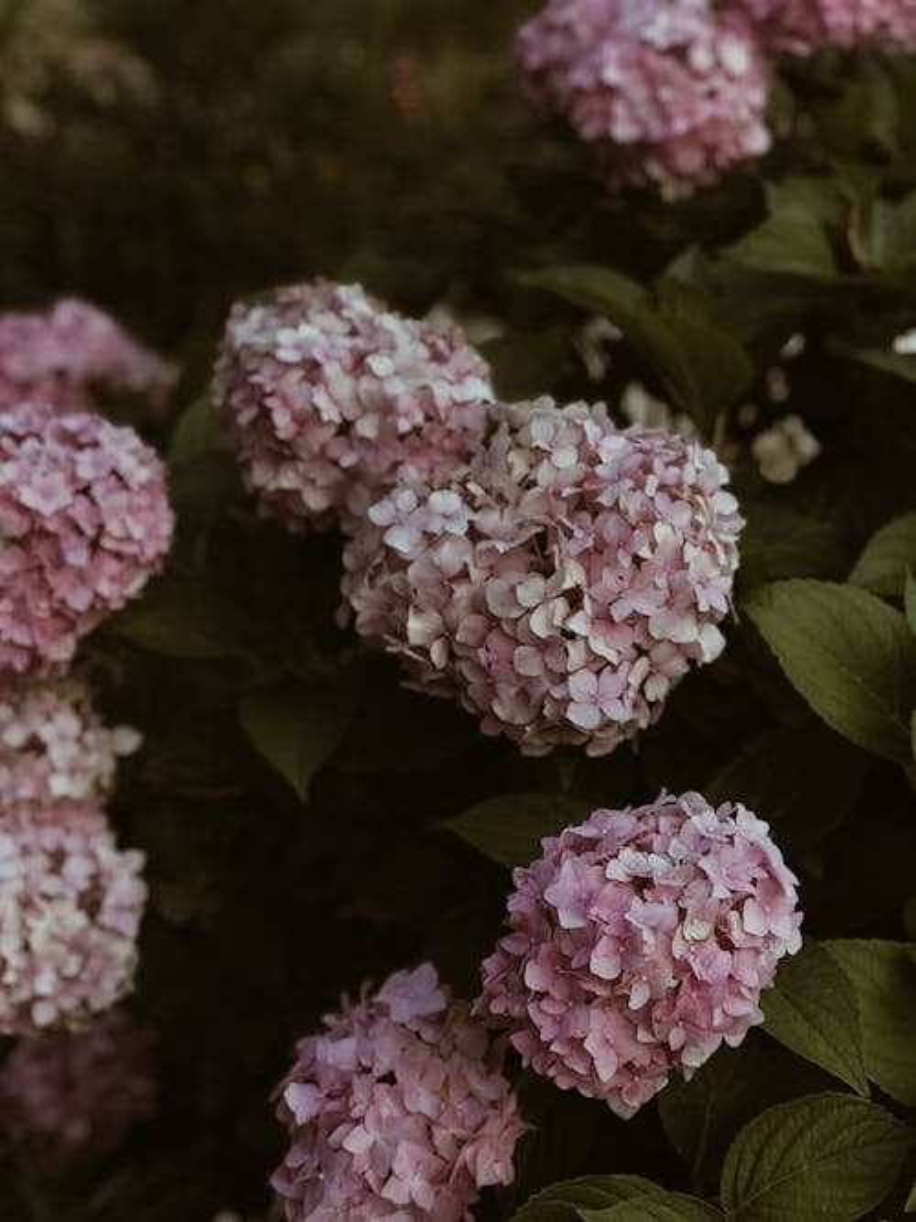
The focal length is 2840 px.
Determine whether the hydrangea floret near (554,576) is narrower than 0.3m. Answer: yes
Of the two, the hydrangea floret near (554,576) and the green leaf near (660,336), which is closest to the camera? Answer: the hydrangea floret
